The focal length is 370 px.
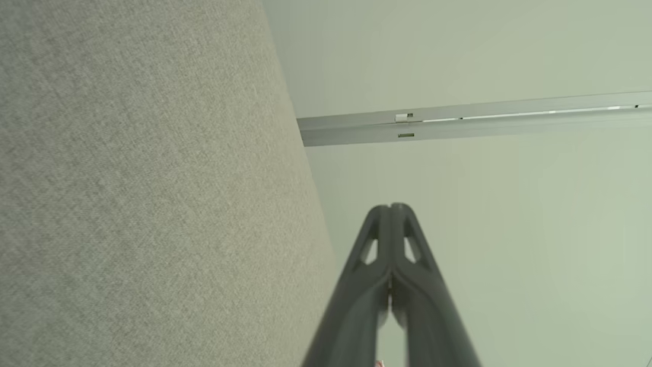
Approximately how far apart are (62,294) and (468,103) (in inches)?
27.23

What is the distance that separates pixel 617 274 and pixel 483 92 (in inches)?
21.52

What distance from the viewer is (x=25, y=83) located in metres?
0.15

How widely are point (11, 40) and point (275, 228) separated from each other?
241mm

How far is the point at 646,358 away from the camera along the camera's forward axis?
93.8 centimetres

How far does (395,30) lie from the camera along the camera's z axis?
2.168 ft

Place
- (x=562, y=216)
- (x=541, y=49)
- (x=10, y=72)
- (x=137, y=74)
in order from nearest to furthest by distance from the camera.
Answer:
(x=10, y=72) → (x=137, y=74) → (x=541, y=49) → (x=562, y=216)

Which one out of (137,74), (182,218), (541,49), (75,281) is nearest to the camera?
(75,281)

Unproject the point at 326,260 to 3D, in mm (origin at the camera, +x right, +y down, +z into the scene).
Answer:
(2, 108, 526)

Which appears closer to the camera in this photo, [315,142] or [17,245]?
[17,245]

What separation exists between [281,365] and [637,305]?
3.238 ft

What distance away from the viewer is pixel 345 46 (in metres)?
0.69

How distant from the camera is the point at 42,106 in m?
0.15

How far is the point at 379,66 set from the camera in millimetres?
703

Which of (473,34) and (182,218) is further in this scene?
(473,34)

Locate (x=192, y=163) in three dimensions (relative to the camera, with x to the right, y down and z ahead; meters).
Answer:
(-0.081, -0.012, 0.240)

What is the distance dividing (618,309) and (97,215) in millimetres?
1140

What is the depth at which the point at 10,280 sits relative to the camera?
143 millimetres

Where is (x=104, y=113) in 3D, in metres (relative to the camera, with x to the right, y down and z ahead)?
(-0.100, -0.032, 0.181)

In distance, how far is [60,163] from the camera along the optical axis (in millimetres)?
161

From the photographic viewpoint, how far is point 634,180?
65.5 cm

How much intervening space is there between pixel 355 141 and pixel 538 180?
1.266ft

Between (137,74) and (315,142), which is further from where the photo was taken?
(315,142)
